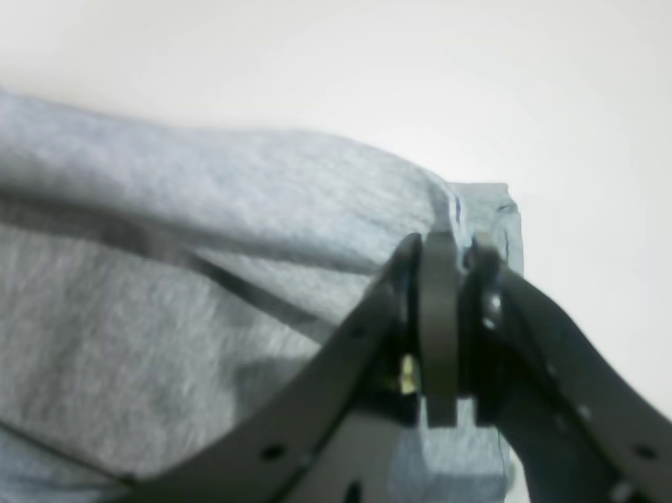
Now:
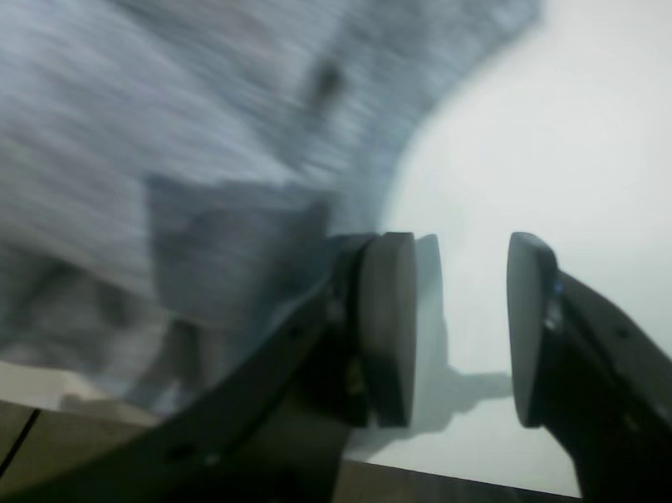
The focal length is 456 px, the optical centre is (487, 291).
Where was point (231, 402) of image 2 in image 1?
on the gripper
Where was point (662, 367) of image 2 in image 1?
on the gripper
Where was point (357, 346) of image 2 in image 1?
on the gripper
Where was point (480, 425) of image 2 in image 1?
out of view
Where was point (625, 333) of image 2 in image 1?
on the gripper
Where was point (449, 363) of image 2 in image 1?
out of view
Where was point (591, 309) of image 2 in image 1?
on the gripper
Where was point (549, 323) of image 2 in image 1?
on the gripper
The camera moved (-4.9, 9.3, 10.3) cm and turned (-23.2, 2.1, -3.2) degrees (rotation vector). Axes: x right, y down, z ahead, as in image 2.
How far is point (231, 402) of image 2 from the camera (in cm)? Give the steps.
Match in image 1: it moves with the camera, so can't triangulate
Depth by eye ≈ 6.6 cm
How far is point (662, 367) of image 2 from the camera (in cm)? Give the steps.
Match in image 1: it moves with the camera, so can't triangulate
Depth by eye ≈ 7.2 cm
